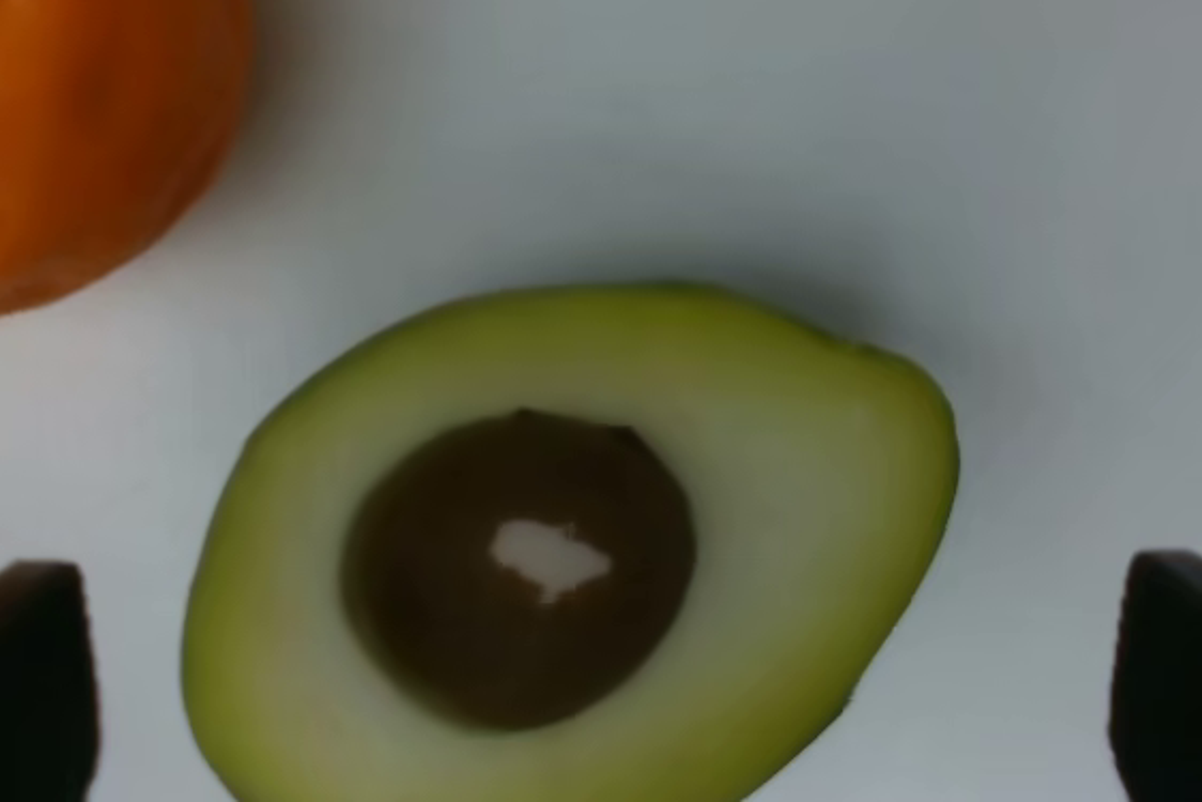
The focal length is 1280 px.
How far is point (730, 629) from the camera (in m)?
0.146
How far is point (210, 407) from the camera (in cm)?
17.9
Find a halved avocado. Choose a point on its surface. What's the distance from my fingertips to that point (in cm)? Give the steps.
Where the fingertips would meet: at (618, 626), depth ≈ 12.0 cm
Halved avocado: at (574, 548), depth ≈ 14.0 cm
Forward = object depth − fingertip depth = 14.0 − 12.0 = 2.0 cm
Right of the fingertips ≈ -0.4 cm
Down from the fingertips ≈ -0.3 cm
Distance = √(forward² + right² + down²) = √(2.0² + (-0.4)² + (-0.3)²) = 2.1 cm
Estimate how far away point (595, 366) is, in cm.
14.8
